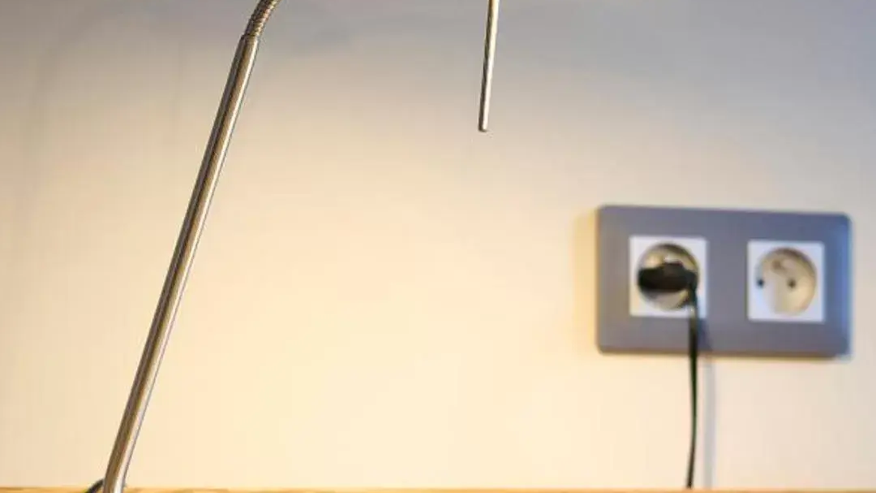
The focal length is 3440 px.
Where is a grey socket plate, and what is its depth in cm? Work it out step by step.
Pixel: (723, 280)
Edges: (598, 271), (852, 291)
Size in pixels = sqrt((852 - 598)^2 + (291 - 271)^2) = 255 px
Physical size ≈ 15.5 cm
Distance from the camera = focal length * physical size / size in pixels = 3440 * 15.5 / 255 = 209.1 cm
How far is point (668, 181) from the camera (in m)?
2.092
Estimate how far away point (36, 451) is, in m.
2.008
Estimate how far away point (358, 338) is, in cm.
205.7
